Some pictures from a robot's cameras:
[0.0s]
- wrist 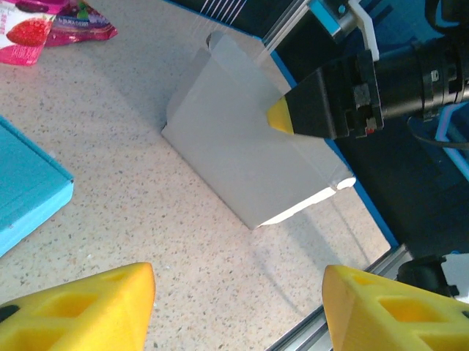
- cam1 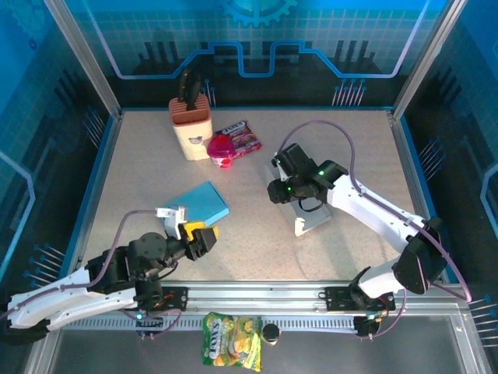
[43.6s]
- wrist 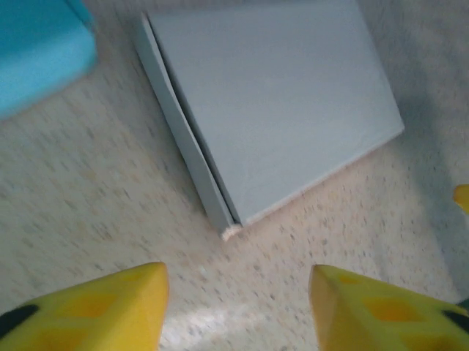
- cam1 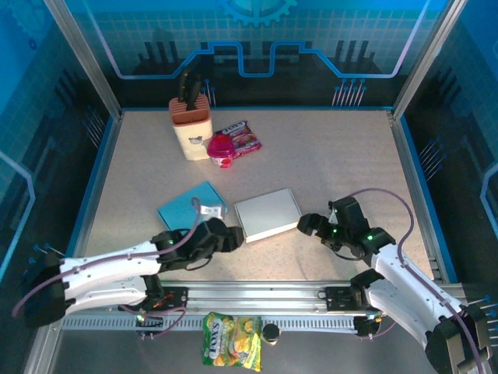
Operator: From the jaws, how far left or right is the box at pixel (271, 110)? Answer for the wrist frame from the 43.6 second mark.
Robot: Best guess: 20 millimetres to the right.
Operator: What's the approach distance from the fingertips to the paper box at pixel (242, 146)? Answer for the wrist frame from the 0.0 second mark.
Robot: Approx. 254 millimetres.
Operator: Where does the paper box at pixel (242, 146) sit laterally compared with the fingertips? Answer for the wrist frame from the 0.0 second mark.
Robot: Maybe 3 millimetres to the right.
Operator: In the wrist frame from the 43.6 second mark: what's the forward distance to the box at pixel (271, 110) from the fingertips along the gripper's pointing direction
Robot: Looks like 116 millimetres.
